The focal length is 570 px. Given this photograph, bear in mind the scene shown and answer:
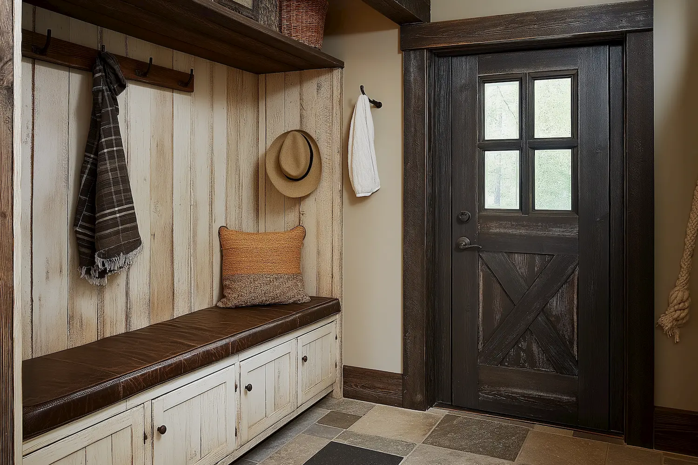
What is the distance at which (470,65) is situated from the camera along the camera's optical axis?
3.11 meters

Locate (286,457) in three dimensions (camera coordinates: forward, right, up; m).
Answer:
(2.58, -0.29, -1.03)

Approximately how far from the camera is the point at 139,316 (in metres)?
2.58

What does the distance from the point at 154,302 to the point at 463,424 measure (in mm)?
1690

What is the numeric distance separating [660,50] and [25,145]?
2765 millimetres

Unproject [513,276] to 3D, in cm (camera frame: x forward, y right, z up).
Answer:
(306, 89, -24)

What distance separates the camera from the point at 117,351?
2156 millimetres

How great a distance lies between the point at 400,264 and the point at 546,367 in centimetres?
95

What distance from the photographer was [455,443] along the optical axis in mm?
2736

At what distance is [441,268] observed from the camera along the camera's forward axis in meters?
3.24

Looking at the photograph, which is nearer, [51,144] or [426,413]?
[51,144]

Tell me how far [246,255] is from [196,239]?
0.27 meters

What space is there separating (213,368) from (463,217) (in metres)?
1.59

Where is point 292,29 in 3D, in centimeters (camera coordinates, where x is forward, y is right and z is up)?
(287, -29, 103)

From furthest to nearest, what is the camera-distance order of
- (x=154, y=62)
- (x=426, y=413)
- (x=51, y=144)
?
(x=426, y=413) > (x=154, y=62) > (x=51, y=144)

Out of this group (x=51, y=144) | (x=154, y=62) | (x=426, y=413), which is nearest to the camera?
(x=51, y=144)

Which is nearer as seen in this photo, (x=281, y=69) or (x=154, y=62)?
(x=154, y=62)

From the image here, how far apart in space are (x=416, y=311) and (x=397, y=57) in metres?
1.42

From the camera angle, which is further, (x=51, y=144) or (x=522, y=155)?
(x=522, y=155)

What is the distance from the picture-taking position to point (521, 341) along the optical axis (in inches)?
121

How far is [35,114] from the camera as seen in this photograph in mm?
2109

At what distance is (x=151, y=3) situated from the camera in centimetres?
210

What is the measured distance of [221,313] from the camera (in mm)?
2863
